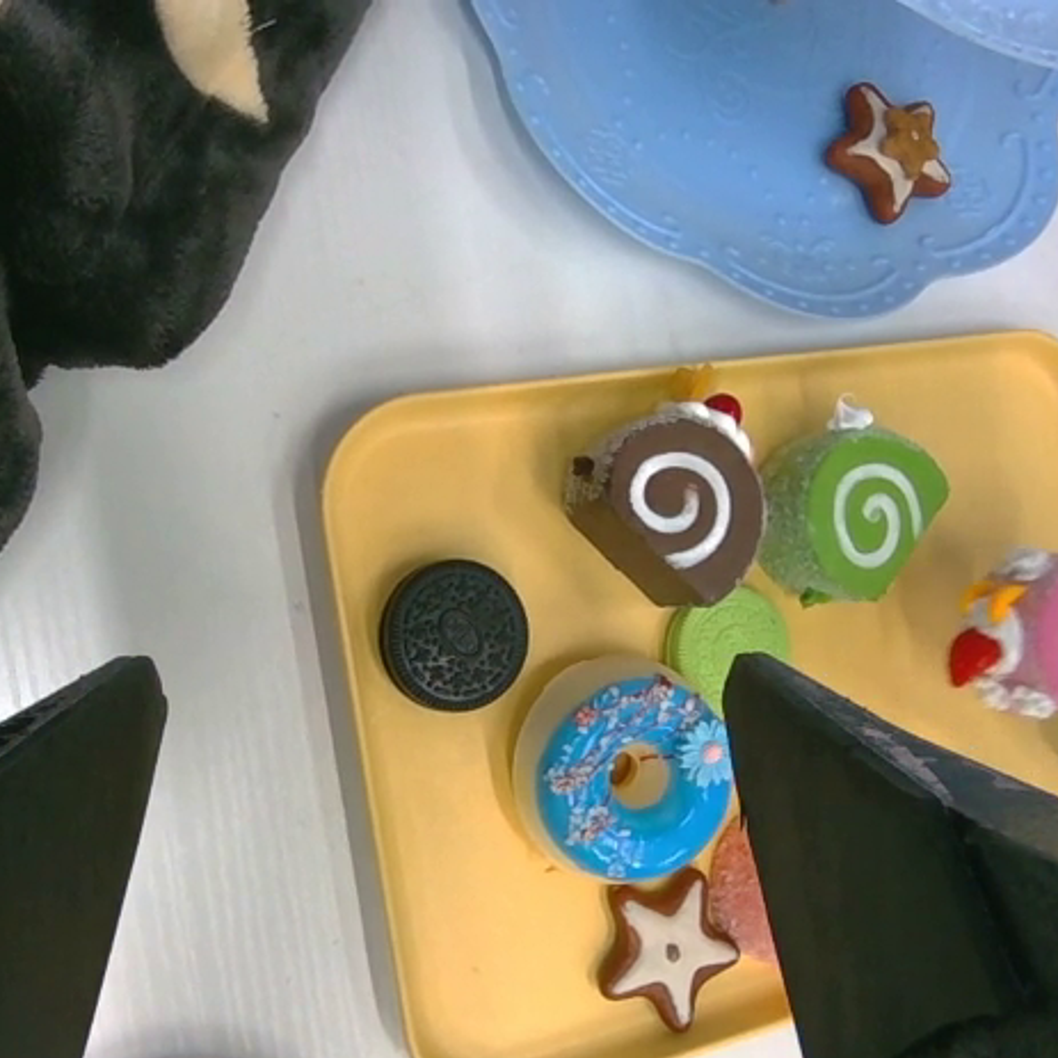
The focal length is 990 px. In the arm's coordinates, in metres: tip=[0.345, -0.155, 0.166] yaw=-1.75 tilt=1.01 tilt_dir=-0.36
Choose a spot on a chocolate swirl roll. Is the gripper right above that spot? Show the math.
Chocolate swirl roll: at (663, 492)
Spot straight below the gripper: (307, 666)
Offset right in the picture ≈ 0.103 m
Offset up in the picture ≈ 0.051 m
Picture right, in the arm's axes = (cos(yaw), sin(yaw)) = (cos(-1.75), sin(-1.75)) = (-0.178, -0.984)
Picture up, in the arm's axes = (-sin(yaw), cos(yaw)) = (0.984, -0.178)
Move = offset right × picture right + offset up × picture up = 0.103 × (-0.178, -0.984) + 0.051 × (0.984, -0.178) = (0.032, -0.110) m
New position = tip + move = (0.345, -0.155) + (0.032, -0.110) = (0.377, -0.265) m
Distance to move = √(0.032² + (-0.110)²) = 0.115 m
Lined up (within 0.02 m)? 0.115 ≥ 0.02, so no
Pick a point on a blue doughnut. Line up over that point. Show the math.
Blue doughnut: at (618, 702)
Spot straight below the gripper: (307, 666)
Offset right in the picture ≈ 0.087 m
Offset up in the picture ≈ -0.012 m
Picture right, in the arm's axes = (cos(yaw), sin(yaw)) = (cos(-1.75), sin(-1.75)) = (-0.178, -0.984)
Picture up, in the arm's axes = (-sin(yaw), cos(yaw)) = (0.984, -0.178)
Move = offset right × picture right + offset up × picture up = 0.087 × (-0.178, -0.984) + (-0.012) × (0.984, -0.178) = (-0.027, -0.083) m
New position = tip + move = (0.345, -0.155) + (-0.027, -0.083) = (0.318, -0.238) m
Distance to move = √((-0.027)² + (-0.083)²) = 0.087 m
Lined up to begin with (within 0.02 m)? 0.087 ≥ 0.02, so no
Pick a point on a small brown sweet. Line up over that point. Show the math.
Small brown sweet: at (885, 154)
Spot straight below the gripper: (307, 666)
Offset right in the picture ≈ 0.204 m
Offset up in the picture ≈ 0.181 m
Picture right, in the arm's axes = (cos(yaw), sin(yaw)) = (cos(-1.75), sin(-1.75)) = (-0.178, -0.984)
Picture up, in the arm's axes = (-sin(yaw), cos(yaw)) = (0.984, -0.178)
Move = offset right × picture right + offset up × picture up = 0.204 × (-0.178, -0.984) + 0.181 × (0.984, -0.178) = (0.142, -0.233) m
New position = tip + move = (0.345, -0.155) + (0.142, -0.233) = (0.487, -0.388) m
Distance to move = √(0.142² + (-0.233)²) = 0.273 m
Lined up to begin with (within 0.02 m)? 0.273 ≥ 0.02, so no
